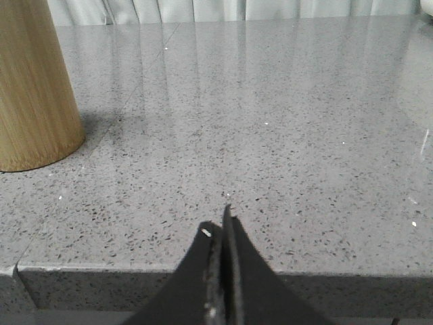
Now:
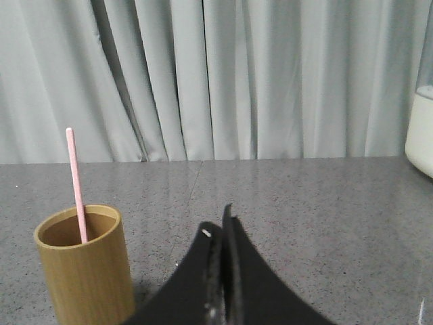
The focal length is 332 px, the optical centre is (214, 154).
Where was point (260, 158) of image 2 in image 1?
[248, 18]
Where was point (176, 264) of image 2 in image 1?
[141, 98]
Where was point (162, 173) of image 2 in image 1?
[131, 33]
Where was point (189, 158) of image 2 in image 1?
[164, 20]
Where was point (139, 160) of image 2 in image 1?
[104, 23]
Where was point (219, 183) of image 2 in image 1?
[199, 38]
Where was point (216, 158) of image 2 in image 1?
[196, 18]
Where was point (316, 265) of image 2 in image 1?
[314, 94]
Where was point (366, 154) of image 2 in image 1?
[372, 12]
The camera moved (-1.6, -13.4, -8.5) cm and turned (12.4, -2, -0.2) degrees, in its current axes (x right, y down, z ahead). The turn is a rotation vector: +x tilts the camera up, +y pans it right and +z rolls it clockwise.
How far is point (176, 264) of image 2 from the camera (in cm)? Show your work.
In image 1: (141, 98)
Lens distortion: small
With the camera's turn undone = (141, 98) rotated by (-12.4, 2, 0.2) degrees = (154, 170)
Parallax in y = 170 − 264 = -94 px
Pixels from centre = 170 − 154 = 16 px
Depth = (focal length × move down − pixels from centre × move ahead) / parallax = (332 × (-13.4) − 16 × (-8.5)) / (-94) = (-4448.8 − (-136)) / (-94) = -4312.8 / (-94) = 45.9 cm
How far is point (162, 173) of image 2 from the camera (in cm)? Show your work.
In image 1: (131, 33)
Lens distortion: small
With the camera's turn undone = (131, 33) rotated by (-12.4, 2, 0.2) degrees = (147, 110)
Parallax in y = 110 − 173 = -63 px
Pixels from centre = 110 − 154 = -44 px
Depth = (focal length × move down − pixels from centre × move ahead) / parallax = (332 × (-13.4) − (-44) × (-8.5)) / (-63) = (-4448.8 − 374) / (-63) = -4822.8 / (-63) = 76.6 cm
